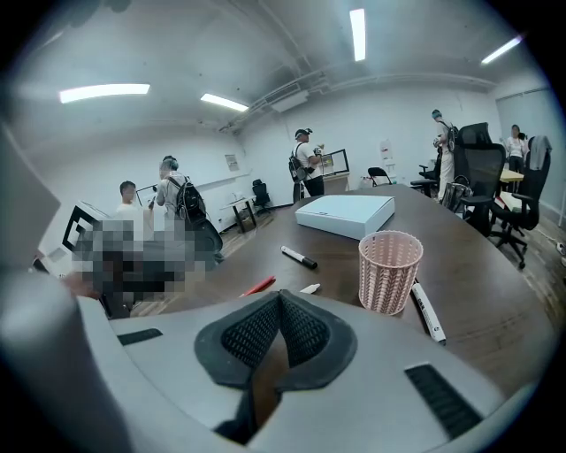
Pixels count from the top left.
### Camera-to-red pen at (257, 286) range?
1 foot.

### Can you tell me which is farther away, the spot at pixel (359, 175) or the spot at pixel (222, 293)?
The spot at pixel (359, 175) is further away.

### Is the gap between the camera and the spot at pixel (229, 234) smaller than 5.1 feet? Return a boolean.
false

